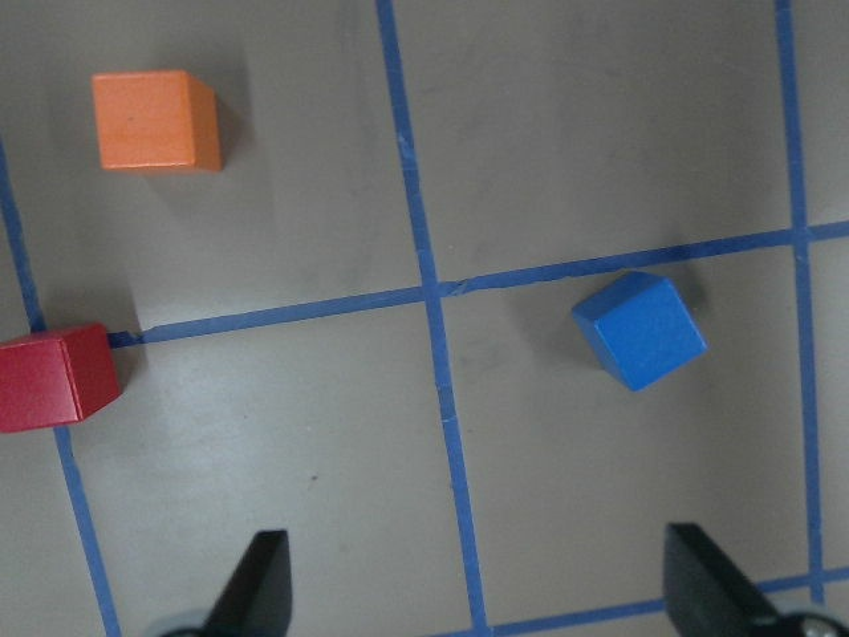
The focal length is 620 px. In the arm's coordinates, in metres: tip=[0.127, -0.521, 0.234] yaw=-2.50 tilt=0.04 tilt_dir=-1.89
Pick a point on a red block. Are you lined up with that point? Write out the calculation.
Red block: pixel (57, 374)
Going straight down, the gripper lands at: (434, 376)
Offset right in the image ≈ -0.209 m
Offset up in the image ≈ 0.016 m
Image right, in the arm's axes = (cos(yaw), sin(yaw)) = (cos(-2.50), sin(-2.50)) = (-0.801, -0.598)
Image up, in the arm's axes = (-sin(yaw), cos(yaw)) = (0.598, -0.801)
Move = offset right × image right + offset up × image up = -0.209 × (-0.801, -0.598) + 0.016 × (0.598, -0.801) = (0.177, 0.112) m
Goal = tip + move = (0.127, -0.521) + (0.177, 0.112) = (0.304, -0.409) m
Distance to move = √(0.177² + 0.112²) = 0.209 m
Lined up (within 0.02 m)? 0.209 ≥ 0.02, so no
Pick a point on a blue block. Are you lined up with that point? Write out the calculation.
Blue block: pixel (638, 325)
Going straight down, the gripper lands at: (434, 376)
Offset right in the image ≈ 0.112 m
Offset up in the image ≈ 0.035 m
Image right, in the arm's axes = (cos(yaw), sin(yaw)) = (cos(-2.50), sin(-2.50)) = (-0.801, -0.598)
Image up, in the arm's axes = (-sin(yaw), cos(yaw)) = (0.598, -0.801)
Move = offset right × image right + offset up × image up = 0.112 × (-0.801, -0.598) + 0.035 × (0.598, -0.801) = (-0.069, -0.095) m
Goal = tip + move = (0.127, -0.521) + (-0.069, -0.095) = (0.058, -0.616) m
Distance to move = √((-0.069)² + (-0.095)²) = 0.117 m
Lined up (within 0.02 m)? 0.117 ≥ 0.02, so no
